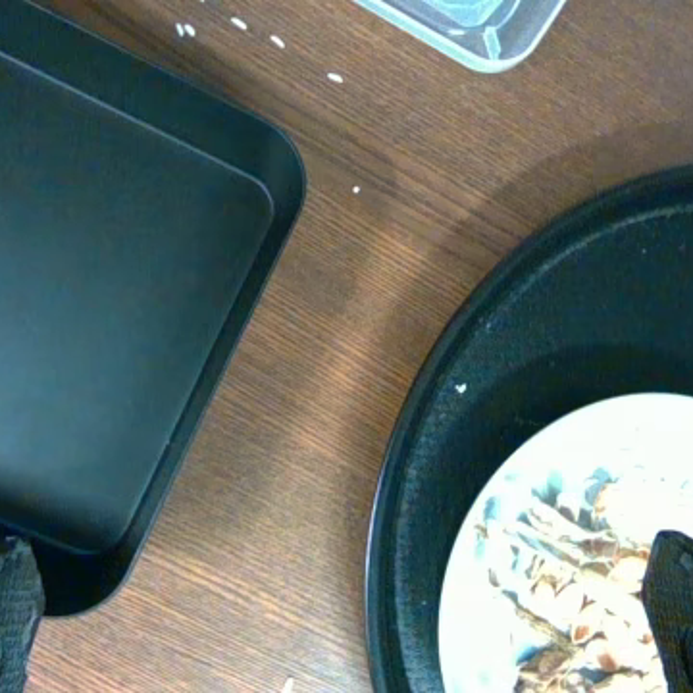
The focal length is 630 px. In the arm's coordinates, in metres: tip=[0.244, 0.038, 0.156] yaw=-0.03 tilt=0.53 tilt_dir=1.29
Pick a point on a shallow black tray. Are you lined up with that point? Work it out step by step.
Shallow black tray: pixel (678, 291)
Spot straight below the gripper: (285, 451)
Error right in the image ≈ 0.180 m
Error up in the image ≈ 0.072 m
Image right, in the arm's axes = (cos(yaw), sin(yaw)) = (cos(-0.03), sin(-0.03)) = (1.000, -0.030)
Image up, in the arm's axes = (-sin(yaw), cos(yaw)) = (0.030, 1.000)
Move = error right · image right + error up · image up = 0.180 · (1.000, -0.030) + 0.072 · (0.030, 1.000) = (0.182, 0.067) m
Target = tip + move = (0.244, 0.038) + (0.182, 0.067) = (0.426, 0.105) m
Length of the move = √(0.182² + 0.067²) = 0.194 m
Lined up (within 0.02 m)? 0.194 ≥ 0.02, so no
